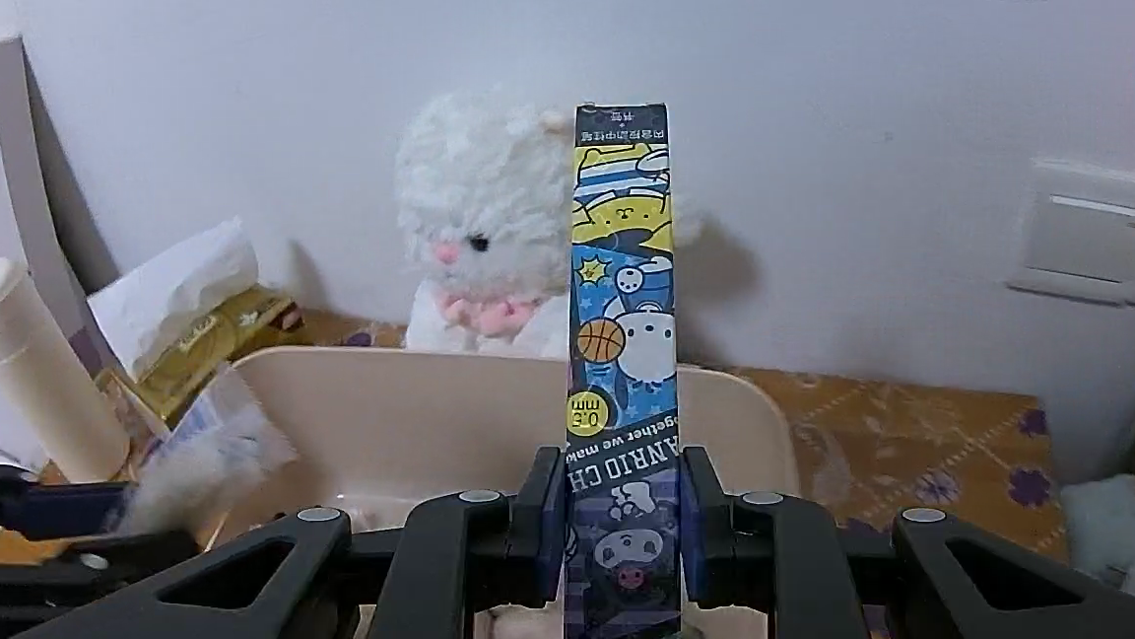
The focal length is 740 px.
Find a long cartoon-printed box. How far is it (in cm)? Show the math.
Pixel: (625, 569)
Edge pixels: (569, 387), (675, 387)
Apparent span = 675 - 569 = 106 px
Actual span ~ 1.8 cm
Depth = focal length * actual span / apparent span = 740 * 1.8 / 106 = 12.6 cm
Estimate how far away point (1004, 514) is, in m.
0.381
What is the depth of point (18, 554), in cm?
37.6
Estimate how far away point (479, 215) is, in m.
0.347
